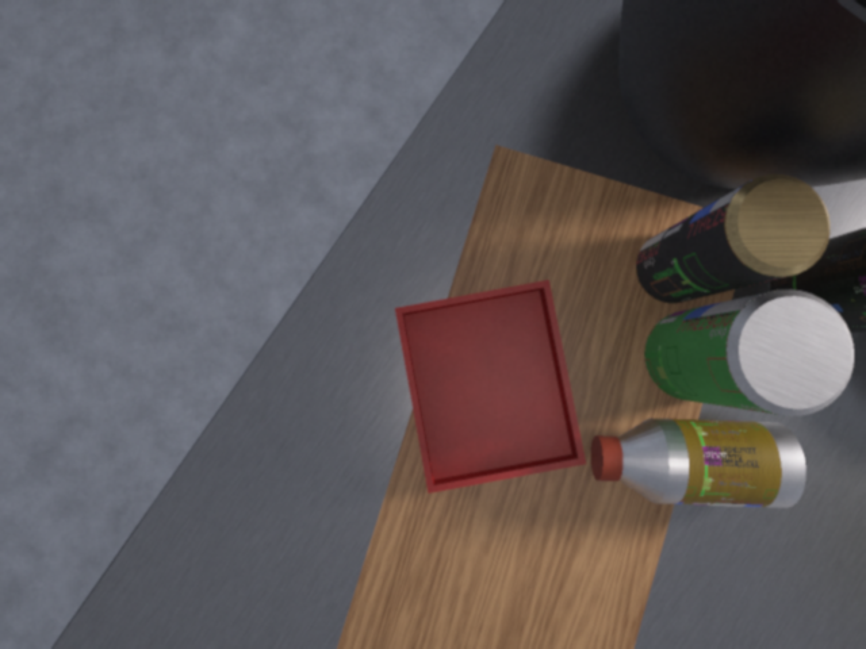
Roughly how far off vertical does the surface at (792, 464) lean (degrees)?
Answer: 80 deg
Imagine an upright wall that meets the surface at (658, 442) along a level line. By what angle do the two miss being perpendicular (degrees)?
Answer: 46 deg
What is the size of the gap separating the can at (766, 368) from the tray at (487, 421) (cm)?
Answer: 6cm
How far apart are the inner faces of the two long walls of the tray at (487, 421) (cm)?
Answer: 10cm
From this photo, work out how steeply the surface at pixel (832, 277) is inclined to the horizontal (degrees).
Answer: 90 deg
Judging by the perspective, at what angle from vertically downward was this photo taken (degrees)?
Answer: 4 deg
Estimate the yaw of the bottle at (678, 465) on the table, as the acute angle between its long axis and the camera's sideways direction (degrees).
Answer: 2 deg
